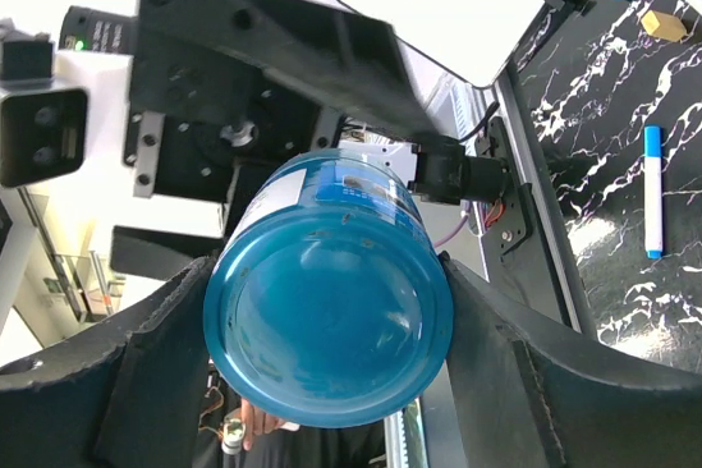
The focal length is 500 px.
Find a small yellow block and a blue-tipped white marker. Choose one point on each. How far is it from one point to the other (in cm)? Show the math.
Small yellow block: pixel (659, 24), depth ≈ 44.4 cm
Blue-tipped white marker: pixel (654, 159), depth ≈ 46.3 cm
Offset across the image ≈ 11.9 cm
Depth offset = 46.3 - 44.4 = 1.9 cm
Total distance = sqrt(offset across the image^2 + depth offset^2) = sqrt(11.9^2 + 1.9^2) = 12.1 cm
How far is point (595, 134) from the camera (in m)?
0.548
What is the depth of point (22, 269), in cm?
400.6
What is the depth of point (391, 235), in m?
0.119
